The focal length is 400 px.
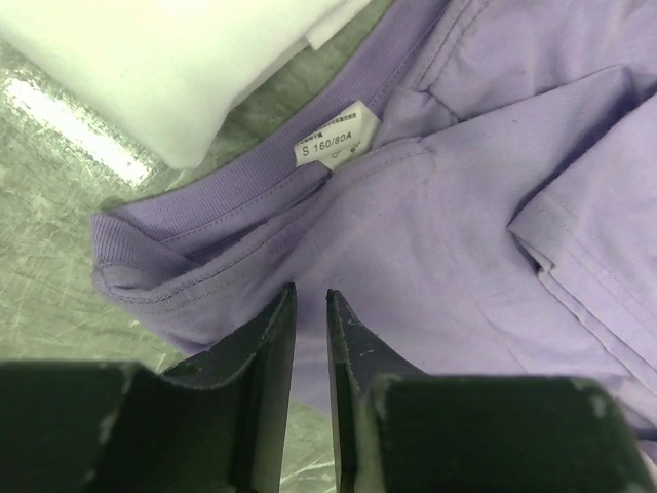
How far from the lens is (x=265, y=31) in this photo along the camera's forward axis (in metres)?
0.099

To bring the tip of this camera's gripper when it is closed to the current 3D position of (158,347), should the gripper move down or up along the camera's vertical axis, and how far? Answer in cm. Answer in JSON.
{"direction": "down", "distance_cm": 2.4}

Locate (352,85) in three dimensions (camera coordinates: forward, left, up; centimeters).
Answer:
(13.9, -0.9, 5.7)

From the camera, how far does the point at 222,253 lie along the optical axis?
0.455ft

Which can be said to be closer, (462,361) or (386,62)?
(386,62)

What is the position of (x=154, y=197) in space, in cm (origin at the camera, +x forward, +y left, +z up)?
(14.0, 6.0, 1.8)

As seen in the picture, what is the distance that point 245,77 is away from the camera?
103 millimetres

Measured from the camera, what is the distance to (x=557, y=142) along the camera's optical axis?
15.1 cm

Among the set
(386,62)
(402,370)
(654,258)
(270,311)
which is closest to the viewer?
(402,370)

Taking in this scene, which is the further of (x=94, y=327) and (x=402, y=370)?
(x=94, y=327)

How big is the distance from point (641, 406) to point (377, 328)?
0.646 ft

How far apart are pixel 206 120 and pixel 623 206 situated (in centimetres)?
17.4

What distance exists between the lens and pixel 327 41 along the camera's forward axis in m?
0.131

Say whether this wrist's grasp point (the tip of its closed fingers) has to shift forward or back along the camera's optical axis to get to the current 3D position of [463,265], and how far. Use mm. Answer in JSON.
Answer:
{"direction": "forward", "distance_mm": 22}

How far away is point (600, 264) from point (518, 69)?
10.4cm

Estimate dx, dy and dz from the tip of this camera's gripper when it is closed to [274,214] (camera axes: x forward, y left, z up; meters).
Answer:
(0.001, 0.014, 0.031)

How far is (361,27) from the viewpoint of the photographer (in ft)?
0.433

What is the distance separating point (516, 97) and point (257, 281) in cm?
11.4

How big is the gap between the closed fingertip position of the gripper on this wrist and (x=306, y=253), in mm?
16

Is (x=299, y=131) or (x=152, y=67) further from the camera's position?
(x=299, y=131)

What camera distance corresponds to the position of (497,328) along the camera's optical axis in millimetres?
192

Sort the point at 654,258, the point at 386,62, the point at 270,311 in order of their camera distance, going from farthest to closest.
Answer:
1. the point at 654,258
2. the point at 386,62
3. the point at 270,311

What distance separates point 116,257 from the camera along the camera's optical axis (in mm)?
131

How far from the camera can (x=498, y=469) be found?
0.029 m

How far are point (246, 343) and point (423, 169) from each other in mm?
85

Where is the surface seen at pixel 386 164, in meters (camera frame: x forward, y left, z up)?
(0.136, -0.020, 0.028)

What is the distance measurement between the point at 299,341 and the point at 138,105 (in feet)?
0.356
